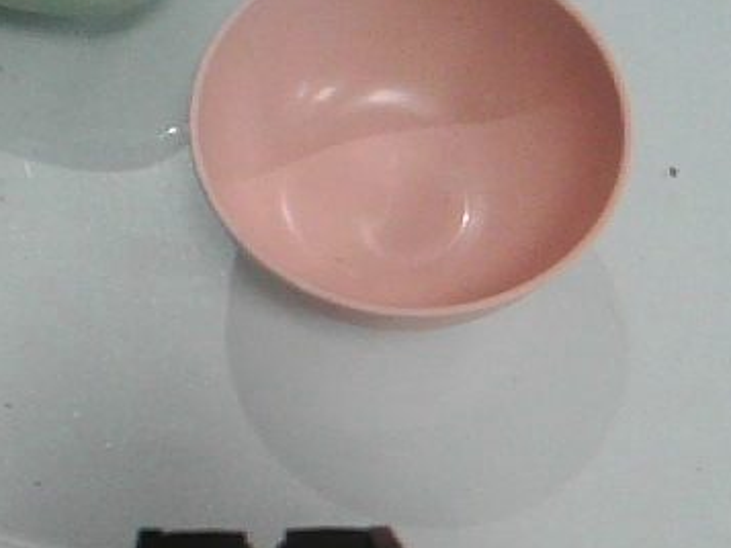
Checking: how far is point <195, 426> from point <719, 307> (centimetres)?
18.5 centimeters or so.

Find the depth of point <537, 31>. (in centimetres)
Maybe 34.6 centimeters.

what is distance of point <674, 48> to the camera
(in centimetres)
That's 41.2 centimeters.

